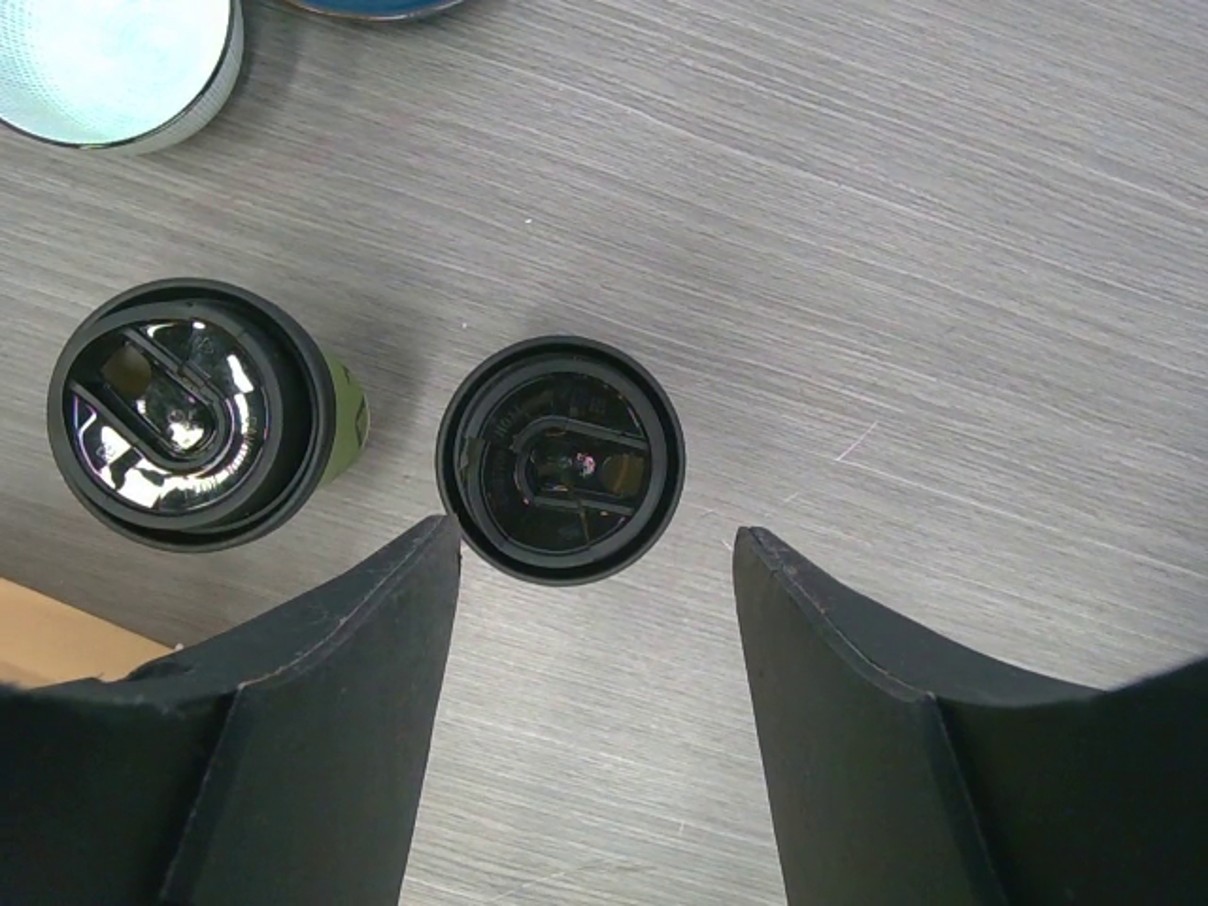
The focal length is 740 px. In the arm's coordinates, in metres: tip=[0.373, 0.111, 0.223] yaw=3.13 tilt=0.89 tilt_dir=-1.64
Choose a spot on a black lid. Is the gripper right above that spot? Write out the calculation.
Black lid: at (559, 448)
Spot straight below the gripper: (579, 507)
Offset right in the picture ≈ -0.007 m
Offset up in the picture ≈ 0.020 m
Picture right, in the arm's axes = (cos(yaw), sin(yaw)) = (cos(3.13), sin(3.13)) = (-1.000, 0.012)
Picture up, in the arm's axes = (-sin(yaw), cos(yaw)) = (-0.012, -1.000)
Move = offset right × picture right + offset up × picture up = -0.007 × (-1.000, 0.012) + 0.020 × (-0.012, -1.000) = (0.007, -0.020) m
Target = tip + move = (0.373, 0.111) + (0.007, -0.020) = (0.380, 0.091) m
Distance to move = √(0.007² + (-0.020)²) = 0.021 m
Lined up (within 0.02 m)? 0.021 ≥ 0.02, so no
